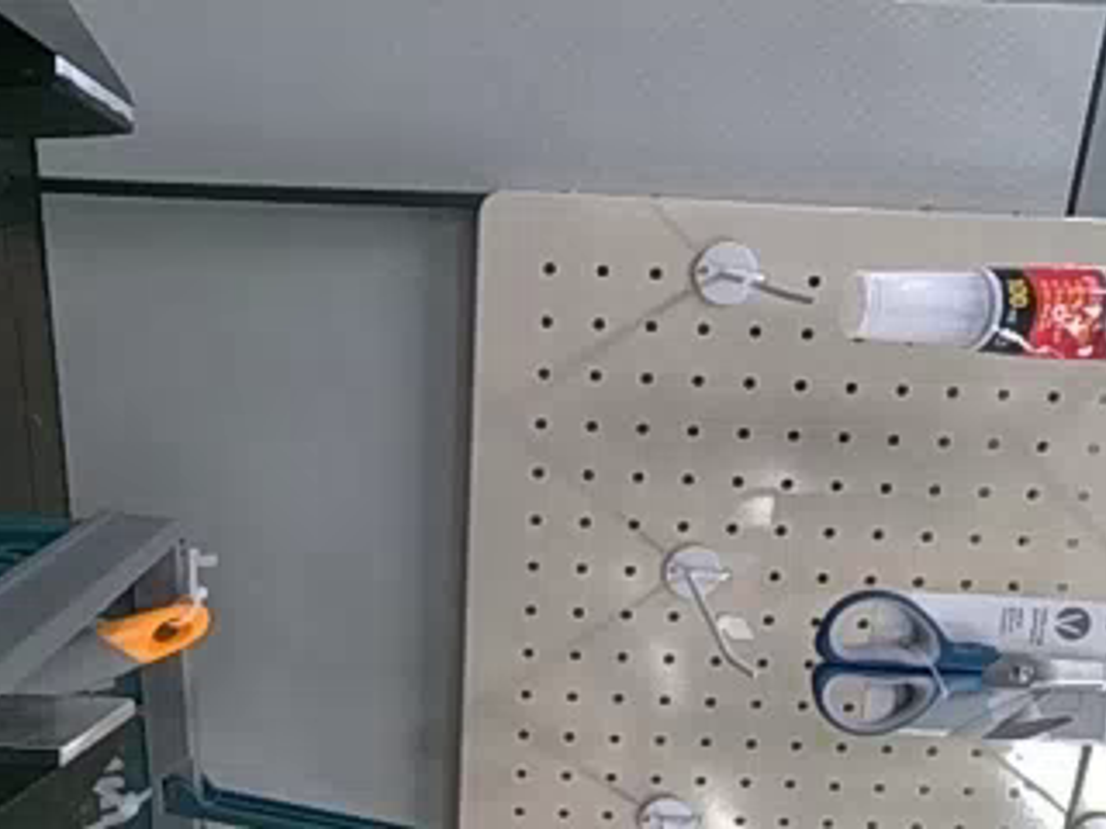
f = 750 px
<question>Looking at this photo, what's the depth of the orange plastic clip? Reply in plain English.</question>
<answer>It's about 280 mm away.</answer>
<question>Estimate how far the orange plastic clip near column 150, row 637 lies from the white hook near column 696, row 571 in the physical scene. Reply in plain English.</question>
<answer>Around 297 mm, point to point.</answer>
